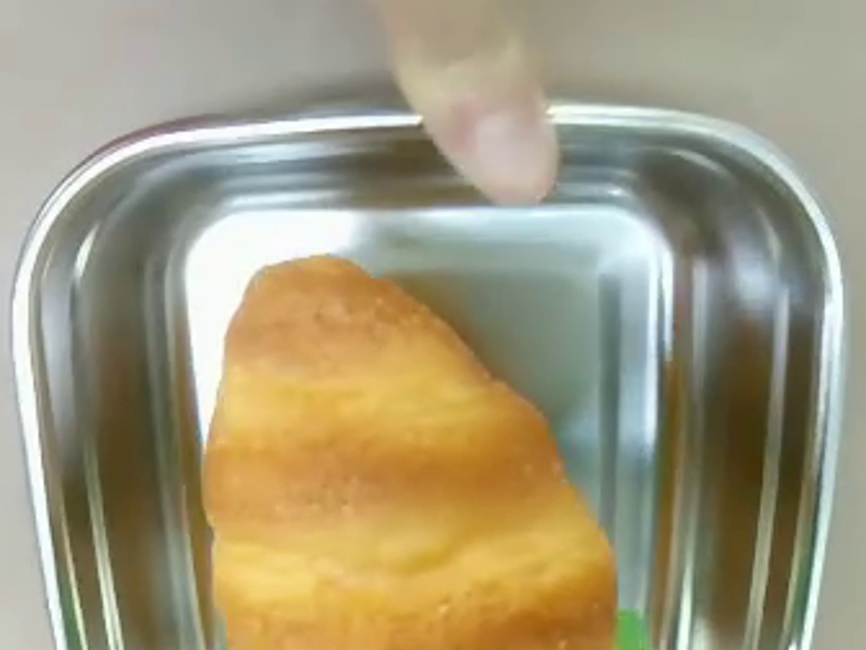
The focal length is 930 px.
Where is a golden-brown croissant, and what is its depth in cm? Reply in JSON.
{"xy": [416, 610], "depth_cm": 10.9}
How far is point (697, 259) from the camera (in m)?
0.172
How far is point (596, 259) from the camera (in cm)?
18.3
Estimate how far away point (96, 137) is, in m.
0.175
